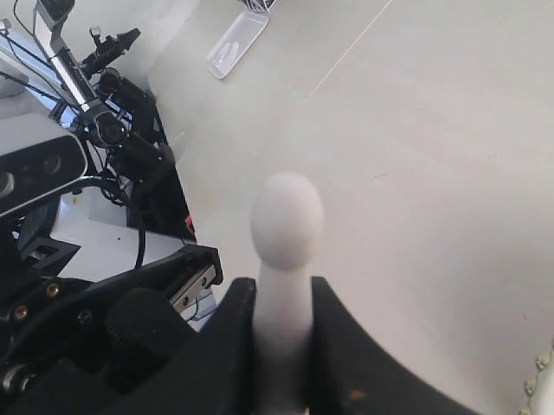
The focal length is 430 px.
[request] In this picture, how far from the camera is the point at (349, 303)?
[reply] The depth is 416 millimeters.
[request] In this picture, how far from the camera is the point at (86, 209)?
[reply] The depth is 1240 millimeters.
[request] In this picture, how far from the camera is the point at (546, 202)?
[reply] The depth is 328 millimeters.
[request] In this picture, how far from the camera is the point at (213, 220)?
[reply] The depth is 706 millimeters.
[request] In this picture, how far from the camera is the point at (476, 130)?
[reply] The depth is 410 millimeters.
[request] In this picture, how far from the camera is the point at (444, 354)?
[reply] The depth is 325 millimeters.
